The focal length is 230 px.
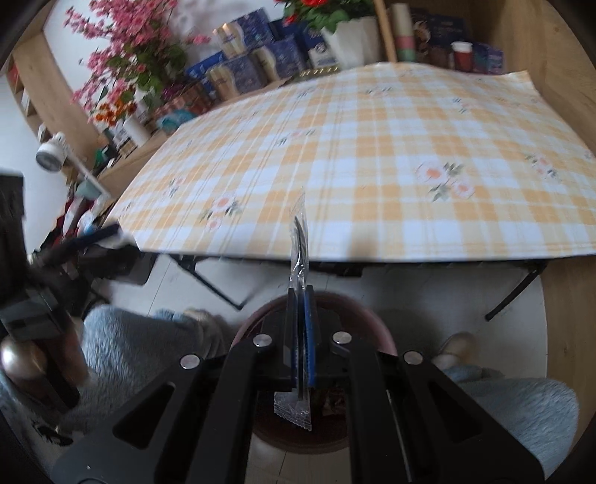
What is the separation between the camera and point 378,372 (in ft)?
0.20

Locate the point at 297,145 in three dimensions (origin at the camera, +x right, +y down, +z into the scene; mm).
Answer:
(-2, -141, 328)

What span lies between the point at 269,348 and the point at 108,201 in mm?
1368

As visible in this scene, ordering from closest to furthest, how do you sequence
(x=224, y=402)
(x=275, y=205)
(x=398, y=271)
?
(x=224, y=402)
(x=275, y=205)
(x=398, y=271)

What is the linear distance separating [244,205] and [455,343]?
1.903ft

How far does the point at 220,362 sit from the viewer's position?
2.89 inches

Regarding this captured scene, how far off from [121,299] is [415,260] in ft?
4.71

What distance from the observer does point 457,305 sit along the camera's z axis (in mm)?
533

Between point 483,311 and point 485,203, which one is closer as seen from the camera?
point 485,203

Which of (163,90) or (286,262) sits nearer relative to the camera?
(286,262)

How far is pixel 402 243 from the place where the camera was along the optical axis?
0.18 metres

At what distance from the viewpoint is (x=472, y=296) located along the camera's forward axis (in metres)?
0.53

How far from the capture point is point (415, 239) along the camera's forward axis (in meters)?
0.18

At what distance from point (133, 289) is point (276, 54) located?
1340 millimetres

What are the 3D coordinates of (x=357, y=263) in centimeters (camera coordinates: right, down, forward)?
(5.0, 2.1, 19.1)

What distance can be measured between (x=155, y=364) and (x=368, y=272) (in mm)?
626

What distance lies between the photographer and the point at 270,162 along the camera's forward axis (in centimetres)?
32.2

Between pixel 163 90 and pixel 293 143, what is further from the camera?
pixel 163 90

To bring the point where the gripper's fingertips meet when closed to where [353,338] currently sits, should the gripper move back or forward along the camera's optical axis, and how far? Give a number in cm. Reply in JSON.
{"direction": "back", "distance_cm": 5.2}

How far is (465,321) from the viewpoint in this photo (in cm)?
49.7

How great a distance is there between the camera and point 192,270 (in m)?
0.54

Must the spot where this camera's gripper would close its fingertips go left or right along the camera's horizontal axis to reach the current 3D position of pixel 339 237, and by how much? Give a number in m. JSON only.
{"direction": "right", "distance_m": 0.036}

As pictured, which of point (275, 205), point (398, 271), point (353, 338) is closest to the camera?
point (353, 338)

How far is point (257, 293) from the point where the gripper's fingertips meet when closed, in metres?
0.68

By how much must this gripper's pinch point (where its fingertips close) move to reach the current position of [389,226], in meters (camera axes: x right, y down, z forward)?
(0.082, -0.048, 0.069)

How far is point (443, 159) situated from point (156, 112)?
1003 mm

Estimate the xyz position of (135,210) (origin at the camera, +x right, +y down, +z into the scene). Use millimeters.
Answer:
(-358, -62, 409)
